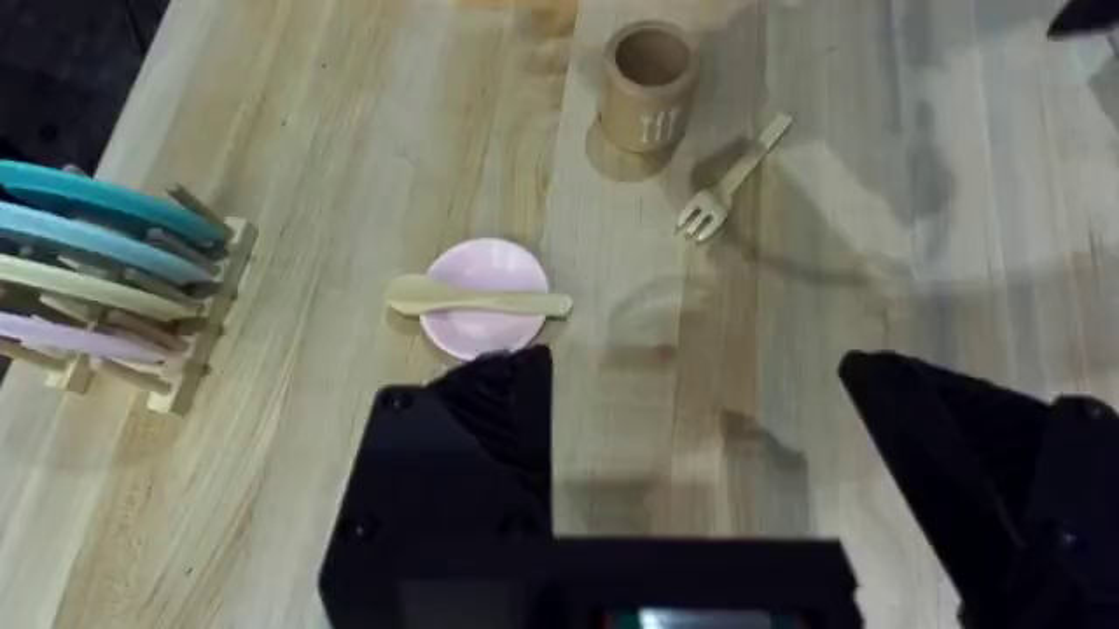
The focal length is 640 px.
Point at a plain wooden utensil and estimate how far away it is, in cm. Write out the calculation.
Location: (481, 301)
Edges: (385, 295), (570, 298)
Apparent size = √((570 − 385)² + (298 − 295)²) = 185 px
True size ≈ 11.0 cm
Depth = focal length × true size ÷ apparent size = 640 × 11.0 ÷ 185 = 38.1 cm
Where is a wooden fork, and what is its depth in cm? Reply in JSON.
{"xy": [731, 179], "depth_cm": 41.2}
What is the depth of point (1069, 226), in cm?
39.4
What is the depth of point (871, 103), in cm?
43.2
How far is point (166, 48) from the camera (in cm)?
48.0
